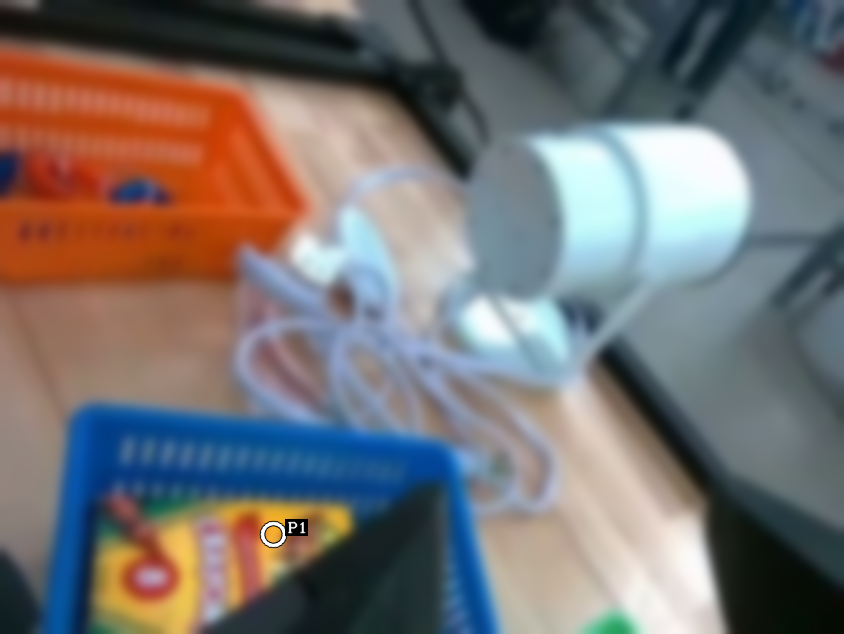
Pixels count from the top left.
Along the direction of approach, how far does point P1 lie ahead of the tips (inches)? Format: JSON {"result_in": 6.1}
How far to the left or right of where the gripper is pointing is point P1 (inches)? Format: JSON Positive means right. {"right_in": -4.4}
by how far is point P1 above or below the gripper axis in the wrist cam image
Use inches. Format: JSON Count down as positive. {"down_in": 3.8}
